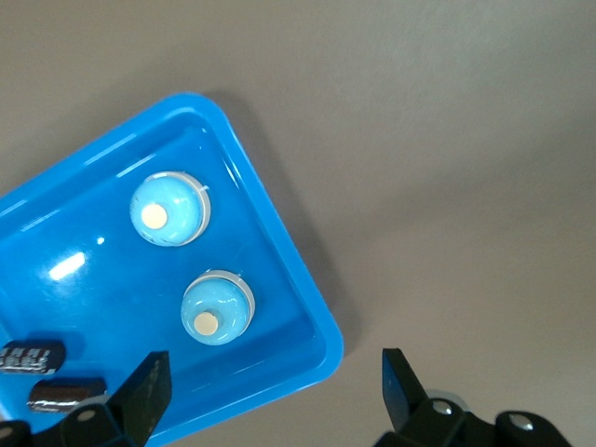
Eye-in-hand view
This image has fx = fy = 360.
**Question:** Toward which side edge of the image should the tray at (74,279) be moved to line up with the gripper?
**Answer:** Right.

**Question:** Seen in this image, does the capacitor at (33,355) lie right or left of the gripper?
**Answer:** Left.

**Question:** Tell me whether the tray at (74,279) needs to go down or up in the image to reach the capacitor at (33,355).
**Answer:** Down.

